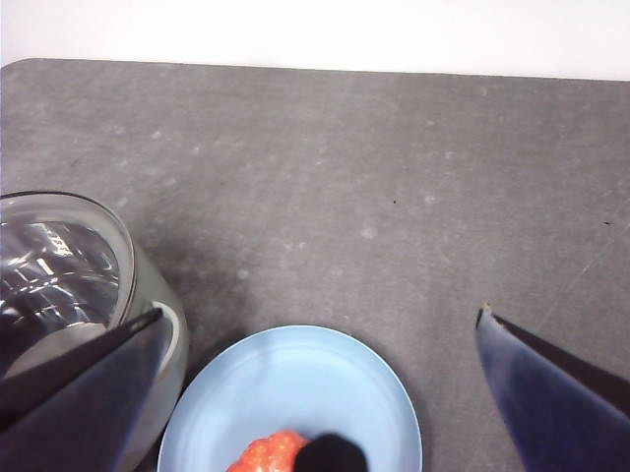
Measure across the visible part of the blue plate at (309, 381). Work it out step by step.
Actual size: about 18.6 cm
Edge pixels: (181, 398), (409, 398)
Apparent size = 409 - 181 = 228 px
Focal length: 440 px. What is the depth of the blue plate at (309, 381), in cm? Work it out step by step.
Depth = focal length * actual size / apparent size = 440 * 18.6 / 228 = 35.9 cm
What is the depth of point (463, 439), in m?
0.353
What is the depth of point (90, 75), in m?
0.798
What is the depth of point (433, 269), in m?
0.458
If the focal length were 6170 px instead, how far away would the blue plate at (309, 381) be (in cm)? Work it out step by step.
Depth = focal length * actual size / apparent size = 6170 * 18.6 / 228 = 503.3 cm
